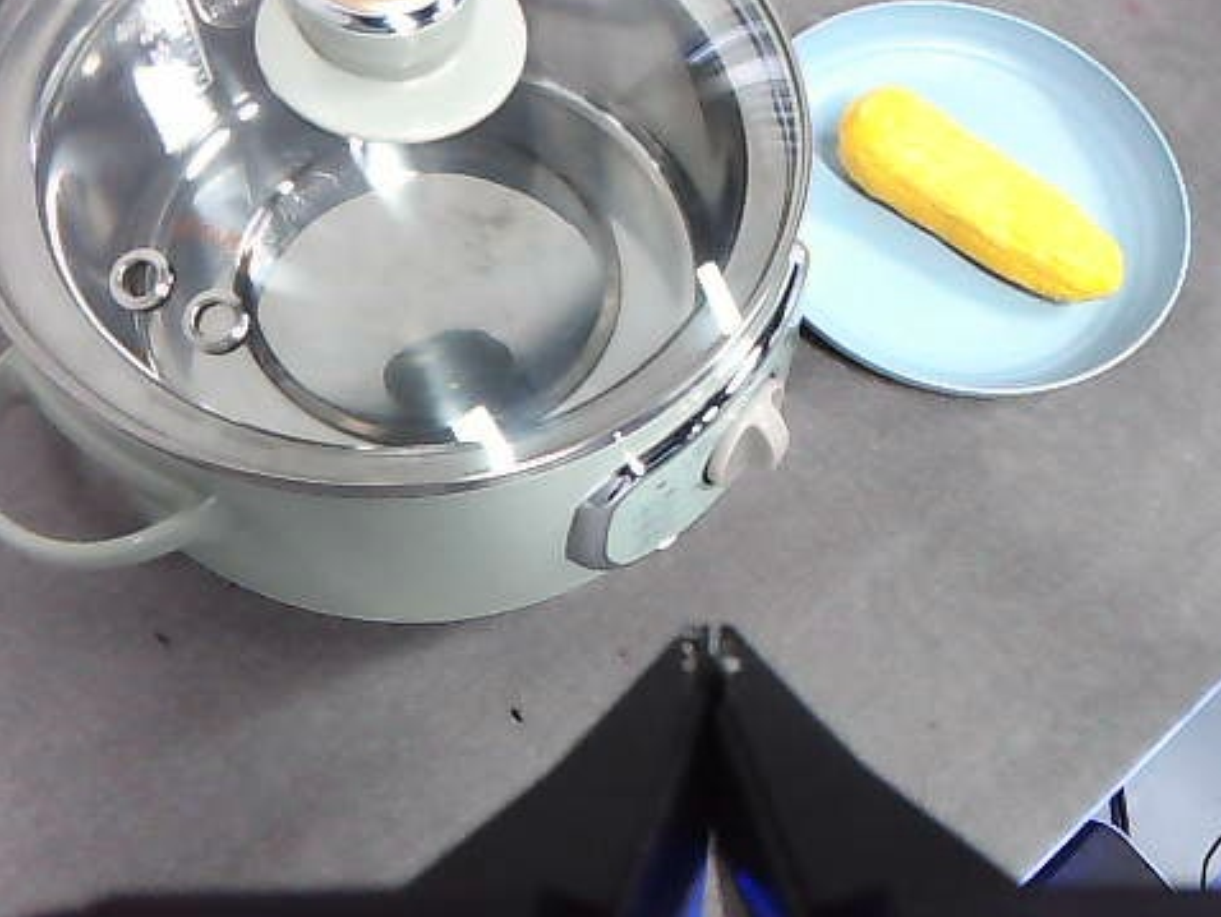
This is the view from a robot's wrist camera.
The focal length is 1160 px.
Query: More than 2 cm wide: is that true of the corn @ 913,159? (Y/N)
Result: Y
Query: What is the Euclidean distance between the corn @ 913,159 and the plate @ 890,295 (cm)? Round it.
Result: 6 cm
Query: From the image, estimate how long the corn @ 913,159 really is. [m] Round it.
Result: 0.13 m
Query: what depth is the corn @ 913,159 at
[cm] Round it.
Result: 49 cm
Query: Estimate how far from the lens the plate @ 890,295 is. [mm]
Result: 490 mm
